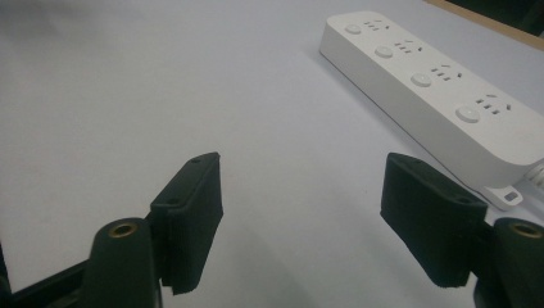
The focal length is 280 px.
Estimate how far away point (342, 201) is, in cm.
17.2
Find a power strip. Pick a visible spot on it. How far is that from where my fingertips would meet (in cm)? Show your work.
Where the fingertips would meet: at (293, 170), depth ≈ 11.2 cm
Power strip: at (435, 90), depth ≈ 20.2 cm
Forward = object depth − fingertip depth = 20.2 − 11.2 = 9.0 cm
Right of the fingertips ≈ 11.1 cm
Down from the fingertips ≈ -5.3 cm
Straight-line distance = √(forward² + right² + down²) = √(9.0² + 11.1² + (-5.3)²) = 15.2 cm
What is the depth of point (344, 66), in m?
0.255
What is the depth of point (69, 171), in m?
0.171
